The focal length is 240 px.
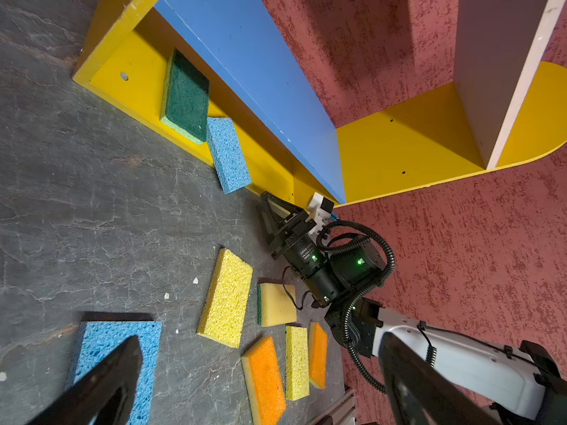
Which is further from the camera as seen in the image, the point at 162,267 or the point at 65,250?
the point at 162,267

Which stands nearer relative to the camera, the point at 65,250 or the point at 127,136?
the point at 65,250

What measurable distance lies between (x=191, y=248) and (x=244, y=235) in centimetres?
12.9

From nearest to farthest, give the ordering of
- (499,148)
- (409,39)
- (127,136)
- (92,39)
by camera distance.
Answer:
(92,39) < (127,136) < (499,148) < (409,39)

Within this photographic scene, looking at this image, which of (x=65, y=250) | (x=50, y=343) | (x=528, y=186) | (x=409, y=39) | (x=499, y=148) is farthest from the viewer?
(x=528, y=186)

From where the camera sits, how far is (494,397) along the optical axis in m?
0.32

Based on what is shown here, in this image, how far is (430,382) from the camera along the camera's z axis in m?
0.07

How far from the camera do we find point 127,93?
275 mm

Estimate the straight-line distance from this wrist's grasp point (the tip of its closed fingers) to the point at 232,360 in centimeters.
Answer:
31.7

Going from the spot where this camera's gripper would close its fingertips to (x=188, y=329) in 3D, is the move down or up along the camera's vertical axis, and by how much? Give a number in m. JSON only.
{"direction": "down", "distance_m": 0.092}

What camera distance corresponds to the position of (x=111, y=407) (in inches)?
2.97

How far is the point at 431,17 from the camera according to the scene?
526 millimetres

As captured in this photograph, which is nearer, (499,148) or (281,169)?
(499,148)

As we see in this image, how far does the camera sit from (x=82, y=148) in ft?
0.76

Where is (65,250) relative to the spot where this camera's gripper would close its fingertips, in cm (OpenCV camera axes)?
(-19.2, -1.8, 10.9)

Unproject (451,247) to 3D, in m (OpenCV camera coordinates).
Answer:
(0.490, 0.095, 0.764)

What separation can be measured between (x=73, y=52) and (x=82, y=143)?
98 mm

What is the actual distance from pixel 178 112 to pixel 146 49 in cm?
9.1

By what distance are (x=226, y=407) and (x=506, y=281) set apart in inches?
29.64

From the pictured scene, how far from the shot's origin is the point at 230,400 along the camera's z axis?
34.0cm

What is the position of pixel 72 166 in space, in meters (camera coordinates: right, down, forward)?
(-0.212, -0.043, 0.219)

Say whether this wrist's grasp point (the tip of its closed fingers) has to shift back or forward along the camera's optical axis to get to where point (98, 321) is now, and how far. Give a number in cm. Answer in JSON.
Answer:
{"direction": "forward", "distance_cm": 12.1}

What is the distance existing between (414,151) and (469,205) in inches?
14.95

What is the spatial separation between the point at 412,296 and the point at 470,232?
239mm

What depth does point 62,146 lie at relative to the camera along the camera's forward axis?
0.704 ft

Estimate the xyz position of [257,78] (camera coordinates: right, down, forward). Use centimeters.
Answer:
(-3.4, -15.9, 29.9)

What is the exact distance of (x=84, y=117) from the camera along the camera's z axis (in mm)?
236
